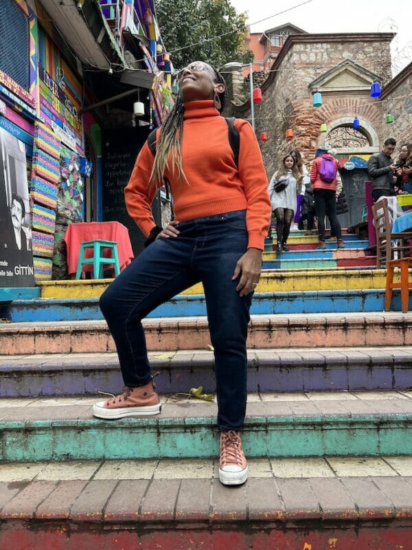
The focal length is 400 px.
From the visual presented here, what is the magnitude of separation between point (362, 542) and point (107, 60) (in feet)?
22.2

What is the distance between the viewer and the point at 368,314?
3277mm

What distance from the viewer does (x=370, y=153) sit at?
14.9 m

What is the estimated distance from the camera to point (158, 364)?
233 cm

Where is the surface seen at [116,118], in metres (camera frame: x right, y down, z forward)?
(-1.85, -3.23, 8.30)

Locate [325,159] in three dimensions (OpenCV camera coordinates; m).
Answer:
(2.02, -1.95, 6.78)

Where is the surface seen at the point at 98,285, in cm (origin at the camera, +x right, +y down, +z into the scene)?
(-112, 11, 420)

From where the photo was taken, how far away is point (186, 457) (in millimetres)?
1918

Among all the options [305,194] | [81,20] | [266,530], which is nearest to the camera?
[266,530]

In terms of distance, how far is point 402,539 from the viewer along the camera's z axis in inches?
58.0

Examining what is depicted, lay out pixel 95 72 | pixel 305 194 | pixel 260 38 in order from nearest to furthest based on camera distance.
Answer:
pixel 95 72
pixel 305 194
pixel 260 38

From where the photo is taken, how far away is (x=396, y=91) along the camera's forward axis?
13.1 meters

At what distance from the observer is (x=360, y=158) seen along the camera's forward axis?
1509 centimetres

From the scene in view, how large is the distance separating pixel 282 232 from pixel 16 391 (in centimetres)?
530

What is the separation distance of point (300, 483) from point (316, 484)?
0.06 meters

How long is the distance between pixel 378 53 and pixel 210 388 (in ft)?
57.3

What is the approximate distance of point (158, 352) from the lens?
2.75 metres

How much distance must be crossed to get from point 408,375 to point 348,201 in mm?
13842

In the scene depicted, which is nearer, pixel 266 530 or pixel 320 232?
pixel 266 530

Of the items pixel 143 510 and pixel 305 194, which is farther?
pixel 305 194

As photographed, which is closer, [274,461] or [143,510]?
[143,510]

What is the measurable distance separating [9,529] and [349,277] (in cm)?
368

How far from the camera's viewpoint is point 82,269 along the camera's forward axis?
536cm
